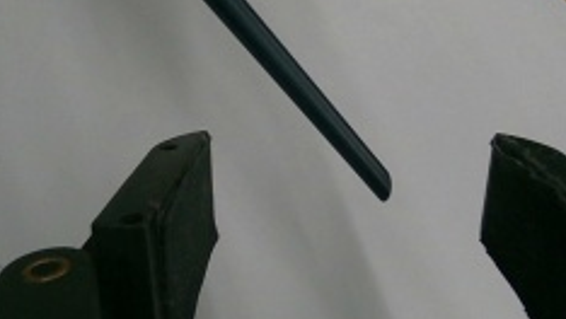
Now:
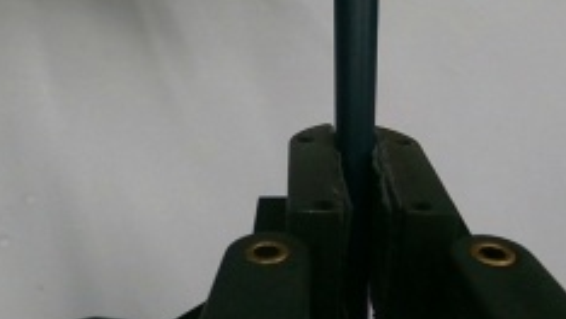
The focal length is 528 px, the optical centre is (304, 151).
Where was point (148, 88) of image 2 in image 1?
[128, 43]
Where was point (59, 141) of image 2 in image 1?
[24, 91]
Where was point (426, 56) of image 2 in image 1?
[406, 54]
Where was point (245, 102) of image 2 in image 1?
[229, 76]
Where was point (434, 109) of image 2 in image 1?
[409, 112]
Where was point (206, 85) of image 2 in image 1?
[190, 51]
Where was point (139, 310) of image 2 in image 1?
hidden
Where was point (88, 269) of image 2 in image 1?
hidden
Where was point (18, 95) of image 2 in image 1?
out of view
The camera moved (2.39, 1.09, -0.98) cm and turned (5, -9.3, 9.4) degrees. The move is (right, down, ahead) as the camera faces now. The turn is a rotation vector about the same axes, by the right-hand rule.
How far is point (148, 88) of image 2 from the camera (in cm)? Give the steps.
Match in image 1: (128, 43)
Lens distortion: small
With the camera's turn undone = (128, 43) rotated by (-5, 9.3, -9.4) degrees = (210, 115)
Disparity in x = 210 - 148 = 62 px
Pixels from centre = 210 - 304 = -94 px
Depth = (focal length * move right - pixels from centre * move ahead) / disparity = (528 * 2.39 - (-94) * (-0.98)) / 62 = (1261.92 - 92.12) / 62 = 1169.8 / 62 = 18.9 cm
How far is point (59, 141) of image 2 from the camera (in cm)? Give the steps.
Match in image 1: (24, 91)
Lens distortion: small
With the camera's turn undone = (24, 91) rotated by (-5, 9.3, -9.4) degrees = (124, 176)
Disparity in x = 124 - 59 = 65 px
Pixels from centre = 124 - 304 = -180 px
Depth = (focal length * move right - pixels from centre * move ahead) / disparity = (528 * 2.39 - (-180) * (-0.98)) / 65 = (1261.92 - 176.4) / 65 = 1085.52 / 65 = 16.7 cm
